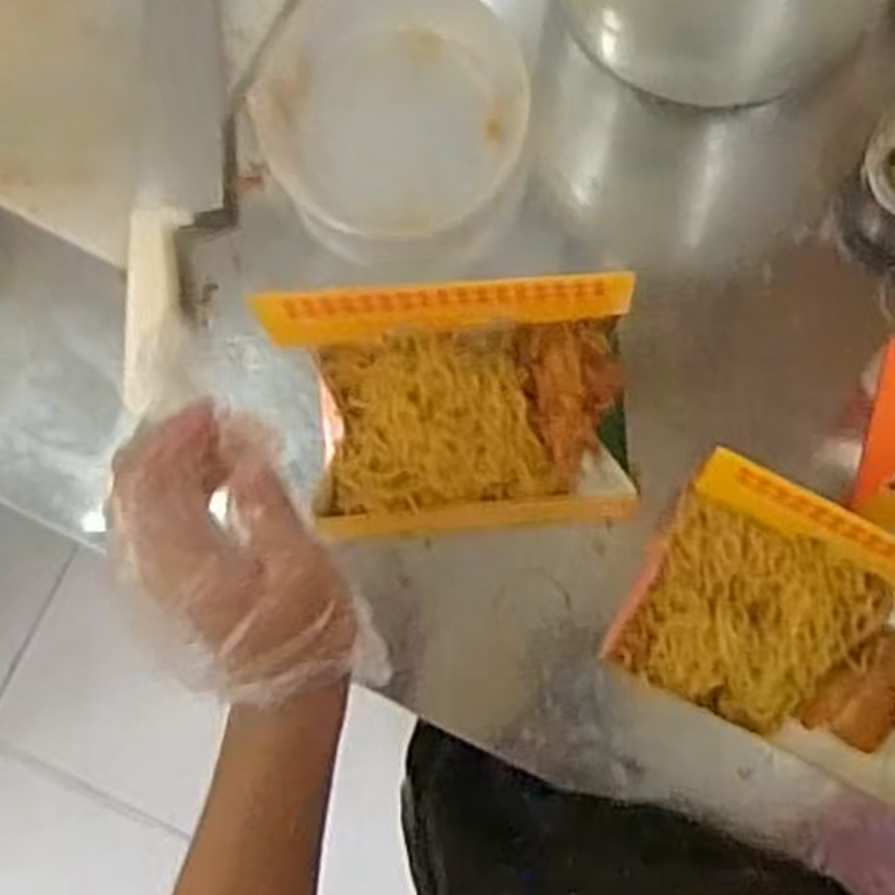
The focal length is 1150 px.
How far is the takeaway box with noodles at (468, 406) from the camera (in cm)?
59.4
